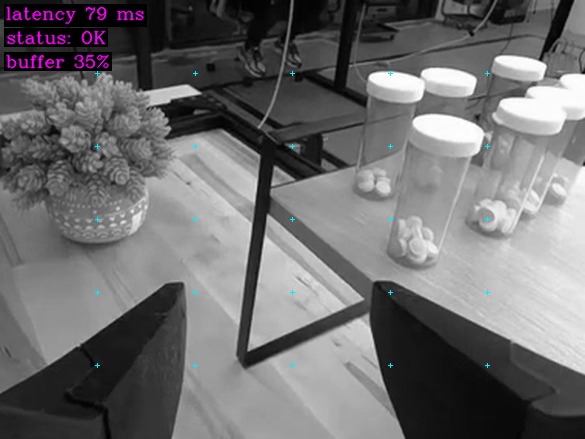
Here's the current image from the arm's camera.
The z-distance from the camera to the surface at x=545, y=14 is 510.4 cm.
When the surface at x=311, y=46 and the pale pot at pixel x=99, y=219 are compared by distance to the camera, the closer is the pale pot at pixel x=99, y=219.
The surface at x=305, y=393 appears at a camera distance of 33.9 cm.
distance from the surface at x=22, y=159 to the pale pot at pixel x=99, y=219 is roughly 7.9 cm
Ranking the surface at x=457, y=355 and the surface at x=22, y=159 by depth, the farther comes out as the surface at x=22, y=159.
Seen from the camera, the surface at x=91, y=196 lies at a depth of 38.9 cm.
